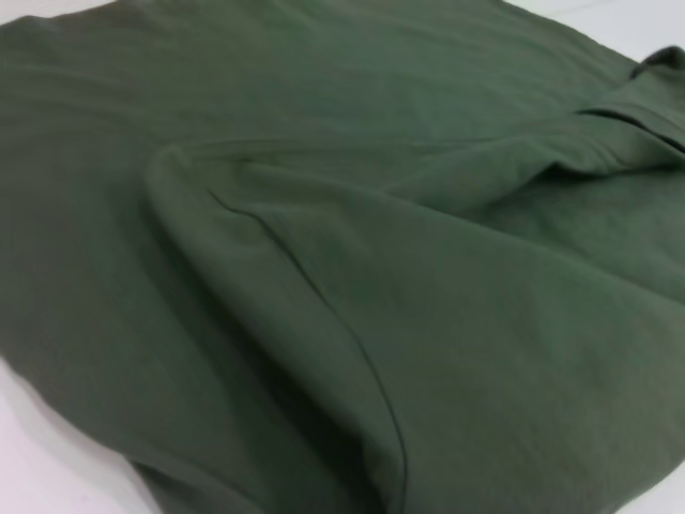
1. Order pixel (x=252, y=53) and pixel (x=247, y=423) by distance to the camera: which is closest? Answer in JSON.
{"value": "pixel (x=247, y=423)"}
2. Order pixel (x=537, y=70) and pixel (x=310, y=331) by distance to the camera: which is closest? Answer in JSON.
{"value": "pixel (x=310, y=331)"}
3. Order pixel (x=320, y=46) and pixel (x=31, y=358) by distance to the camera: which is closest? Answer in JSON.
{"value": "pixel (x=31, y=358)"}
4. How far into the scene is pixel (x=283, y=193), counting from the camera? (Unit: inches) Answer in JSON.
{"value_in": 12.8}
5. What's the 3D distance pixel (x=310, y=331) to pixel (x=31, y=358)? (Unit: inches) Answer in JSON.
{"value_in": 4.0}
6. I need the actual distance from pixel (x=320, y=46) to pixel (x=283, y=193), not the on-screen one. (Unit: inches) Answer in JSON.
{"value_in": 6.8}
